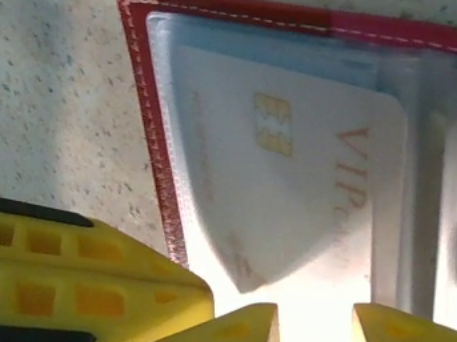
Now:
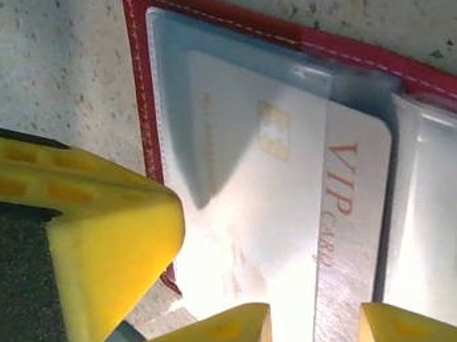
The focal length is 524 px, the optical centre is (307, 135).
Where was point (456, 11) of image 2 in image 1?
out of view
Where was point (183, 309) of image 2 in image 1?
hidden
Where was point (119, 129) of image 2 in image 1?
[117, 99]
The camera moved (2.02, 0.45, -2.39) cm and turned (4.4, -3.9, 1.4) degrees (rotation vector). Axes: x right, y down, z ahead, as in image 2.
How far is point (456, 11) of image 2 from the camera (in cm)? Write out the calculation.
Same point in image 1: out of view, so can't triangulate
Depth ~ 8.2 cm
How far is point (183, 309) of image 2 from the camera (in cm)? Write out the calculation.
Same point in image 1: hidden, so can't triangulate
Depth ~ 19.7 cm
